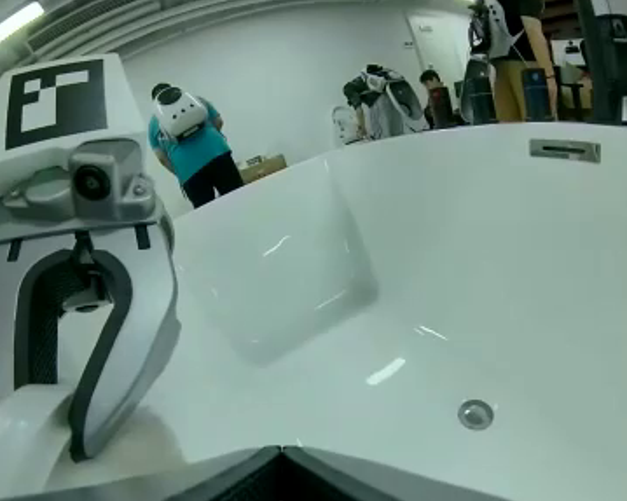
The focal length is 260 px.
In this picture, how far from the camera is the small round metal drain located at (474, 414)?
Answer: 15.4 in
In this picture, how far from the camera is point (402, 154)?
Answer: 22.9 in
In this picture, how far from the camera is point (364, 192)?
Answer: 29.5 in
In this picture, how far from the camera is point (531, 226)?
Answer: 14.1 in
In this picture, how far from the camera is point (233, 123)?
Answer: 119.6 in
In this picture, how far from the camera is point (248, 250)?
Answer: 33.5 in
